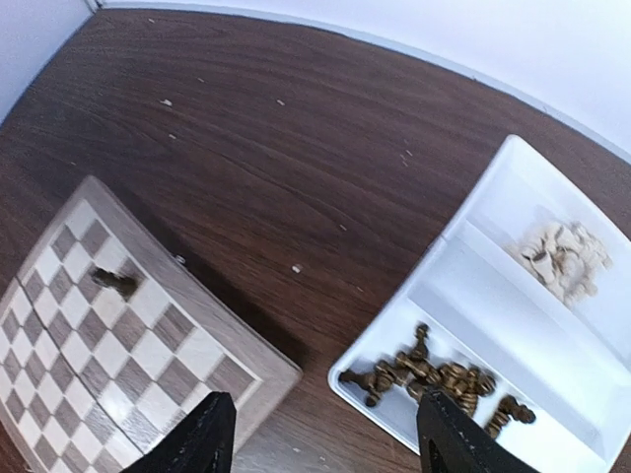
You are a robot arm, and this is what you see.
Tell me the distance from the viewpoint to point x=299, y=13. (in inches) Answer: approx. 15.3 inches
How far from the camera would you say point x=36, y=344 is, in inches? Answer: approx. 9.2 inches
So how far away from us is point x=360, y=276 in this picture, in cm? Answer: approx. 27.4 centimetres
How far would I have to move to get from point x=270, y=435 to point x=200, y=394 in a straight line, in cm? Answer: approx. 6.6 centimetres
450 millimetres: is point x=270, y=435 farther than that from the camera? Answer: no
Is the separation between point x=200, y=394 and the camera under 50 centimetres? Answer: yes
